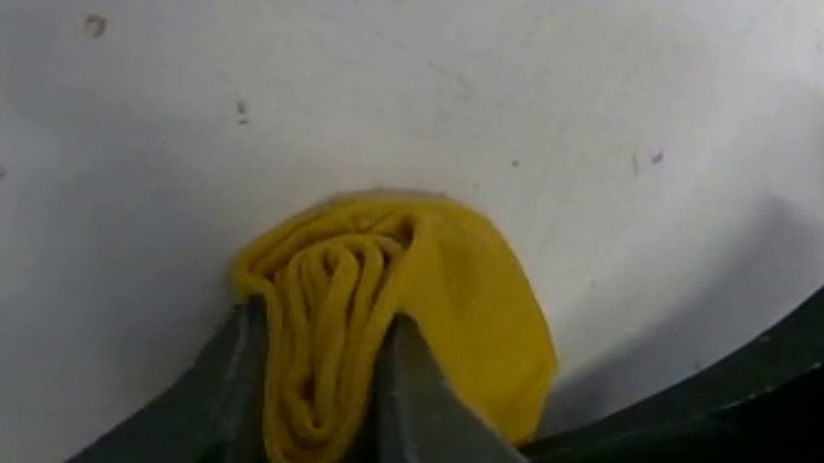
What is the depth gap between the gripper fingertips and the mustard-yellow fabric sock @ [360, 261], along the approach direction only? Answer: 0.3 inches
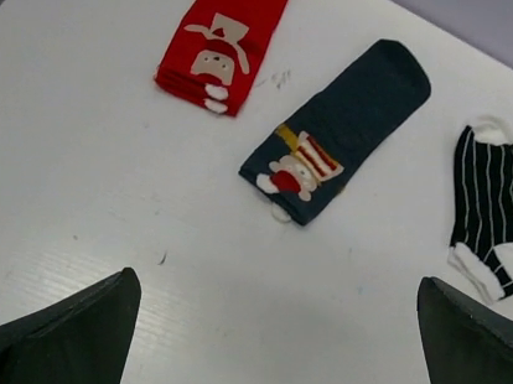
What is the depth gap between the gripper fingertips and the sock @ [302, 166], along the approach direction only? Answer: 9.8 inches
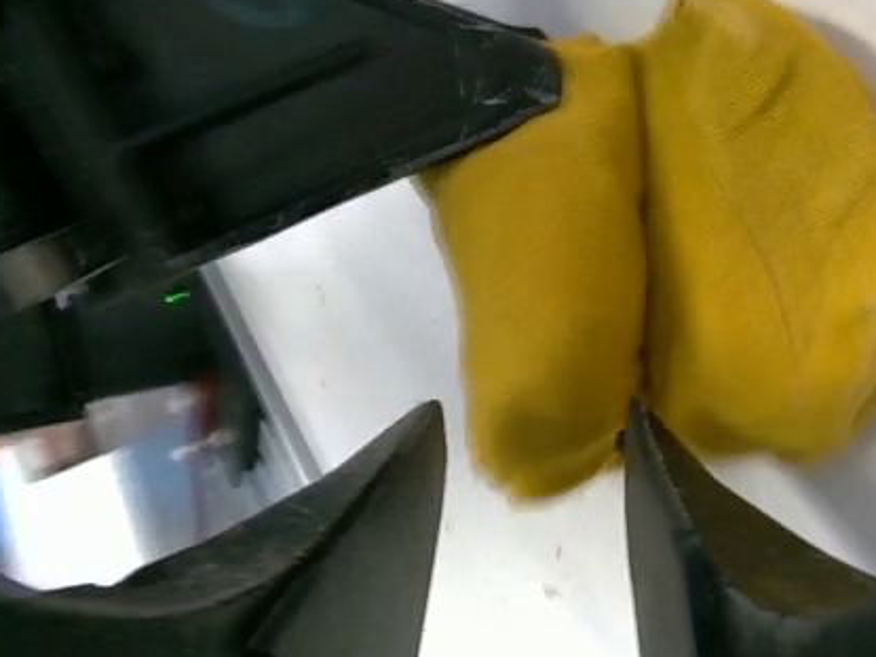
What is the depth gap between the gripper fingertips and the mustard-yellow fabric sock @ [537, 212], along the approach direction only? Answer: 1.3 inches
